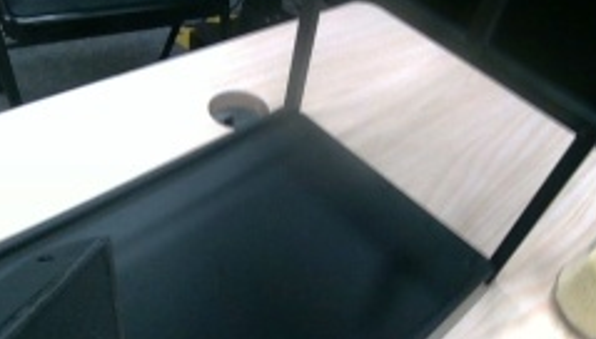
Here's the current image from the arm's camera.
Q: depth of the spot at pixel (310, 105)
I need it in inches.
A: Approximately 17.0in
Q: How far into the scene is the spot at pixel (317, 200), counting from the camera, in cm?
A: Approximately 35.5cm
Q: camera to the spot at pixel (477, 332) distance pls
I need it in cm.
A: Approximately 30.7cm
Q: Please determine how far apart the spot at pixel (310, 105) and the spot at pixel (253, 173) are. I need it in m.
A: Approximately 0.095m
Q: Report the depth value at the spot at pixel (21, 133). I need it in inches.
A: Approximately 14.1in
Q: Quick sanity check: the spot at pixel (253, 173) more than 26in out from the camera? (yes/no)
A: No
